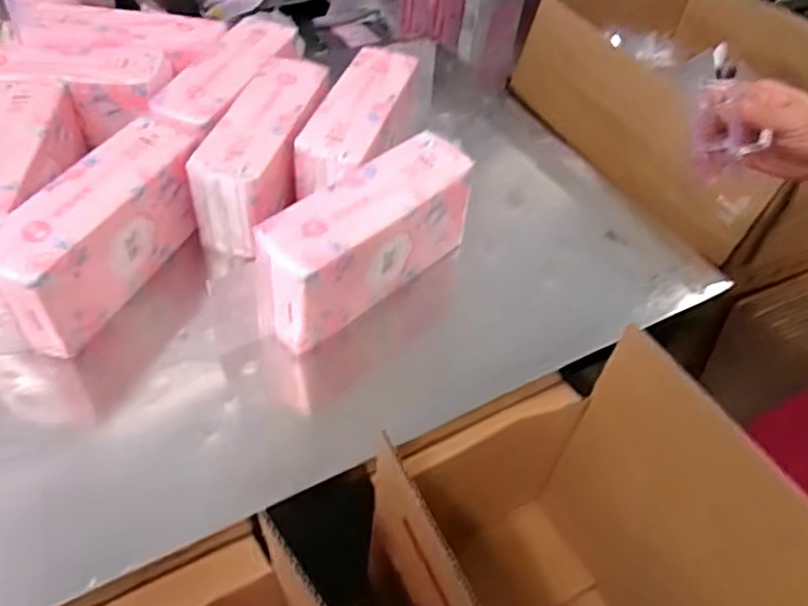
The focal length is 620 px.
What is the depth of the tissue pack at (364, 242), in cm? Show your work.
Edge pixels: (259, 304), (473, 168)
True size ≈ 28.4 cm
Size in pixels = sqrt((473 - 259)^2 + (304 - 168)^2) = 254 px
Distance from the camera = focal length * true size / size in pixels = 620 * 28.4 / 254 = 69.3 cm
